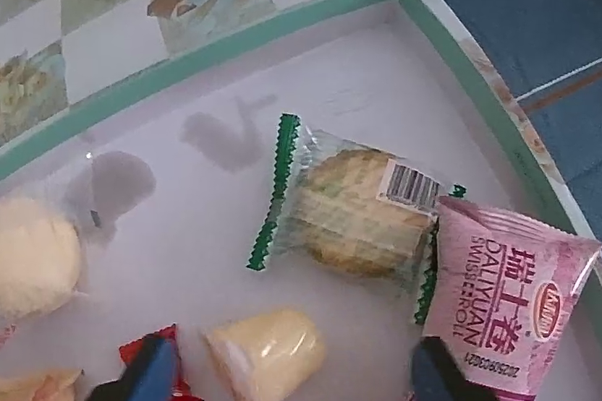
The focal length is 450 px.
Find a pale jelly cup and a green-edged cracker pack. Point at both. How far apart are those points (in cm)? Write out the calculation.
Pale jelly cup: pixel (270, 358), depth ~ 14.2 cm
Green-edged cracker pack: pixel (353, 213), depth ~ 16.4 cm
Gap in the image plane ~ 5.7 cm
Depth gap = 16.4 - 14.2 = 2.2 cm
Total distance = sqrt(gap in the image plane**2 + depth gap**2) = sqrt(5.7**2 + 2.2**2) = 6.1 cm
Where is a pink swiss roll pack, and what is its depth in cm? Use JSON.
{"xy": [505, 285], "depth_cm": 12.8}
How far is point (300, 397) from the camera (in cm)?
16.9
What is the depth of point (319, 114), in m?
0.204
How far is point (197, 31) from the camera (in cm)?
23.3
